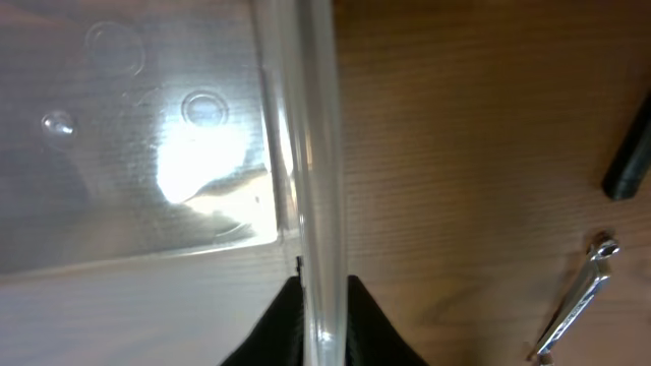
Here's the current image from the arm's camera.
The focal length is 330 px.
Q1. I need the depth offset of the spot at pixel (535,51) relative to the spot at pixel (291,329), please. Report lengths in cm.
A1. 8.6

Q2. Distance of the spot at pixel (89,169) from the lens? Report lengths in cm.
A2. 15.1

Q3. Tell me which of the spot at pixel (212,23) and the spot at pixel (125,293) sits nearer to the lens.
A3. spot at pixel (212,23)

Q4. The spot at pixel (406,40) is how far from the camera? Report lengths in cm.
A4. 14.2

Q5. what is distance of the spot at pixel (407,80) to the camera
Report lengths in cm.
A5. 15.2

